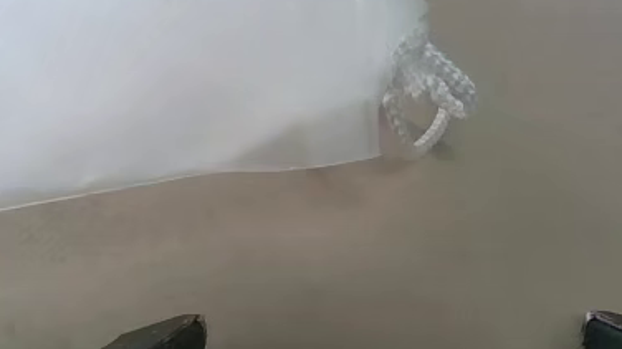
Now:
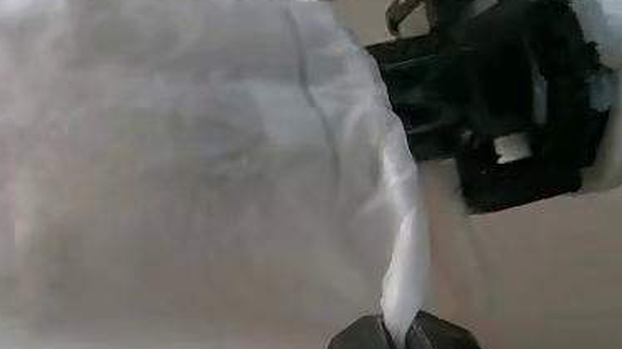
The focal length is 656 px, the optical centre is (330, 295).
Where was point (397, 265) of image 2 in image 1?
moved
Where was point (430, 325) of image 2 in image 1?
on the gripper
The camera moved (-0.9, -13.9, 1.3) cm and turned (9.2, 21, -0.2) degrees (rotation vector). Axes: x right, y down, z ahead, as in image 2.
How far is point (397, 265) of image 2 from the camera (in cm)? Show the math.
Same point in image 1: it moved, so can't triangulate
Depth ≈ 9.8 cm
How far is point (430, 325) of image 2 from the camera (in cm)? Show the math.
Same point in image 1: it moves with the camera, so can't triangulate
Depth ≈ 8.7 cm
